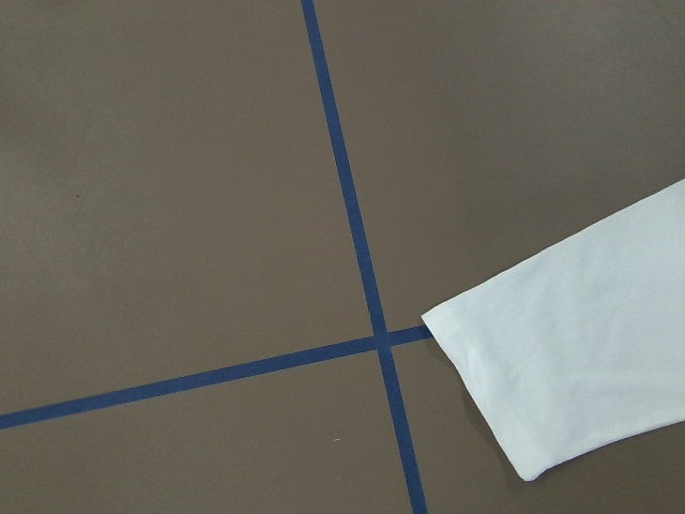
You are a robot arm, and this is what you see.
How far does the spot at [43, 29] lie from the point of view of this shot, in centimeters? It's 42.1 cm away.
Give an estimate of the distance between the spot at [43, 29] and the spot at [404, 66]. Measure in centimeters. Best guess: 30.8 cm.
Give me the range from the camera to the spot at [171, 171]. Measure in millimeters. 389 mm, roughly.
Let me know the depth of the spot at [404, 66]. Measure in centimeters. The depth is 39.9 cm.
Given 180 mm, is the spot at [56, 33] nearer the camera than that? No.
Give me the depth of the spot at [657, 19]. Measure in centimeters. The depth is 39.8 cm.
